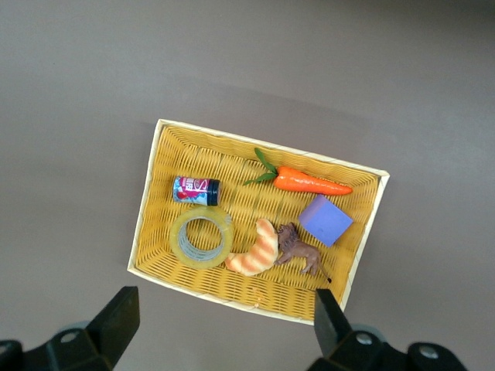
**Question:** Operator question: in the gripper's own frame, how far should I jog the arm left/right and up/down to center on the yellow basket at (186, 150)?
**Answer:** Go 10.1 centimetres to the left and 8.1 centimetres up.

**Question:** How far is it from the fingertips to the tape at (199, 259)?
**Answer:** 39.1 centimetres away.

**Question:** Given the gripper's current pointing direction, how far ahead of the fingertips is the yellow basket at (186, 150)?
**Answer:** 40.2 centimetres or so.

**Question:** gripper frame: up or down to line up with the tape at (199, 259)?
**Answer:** In the gripper's own frame, the vertical direction toward the tape at (199, 259) is down.

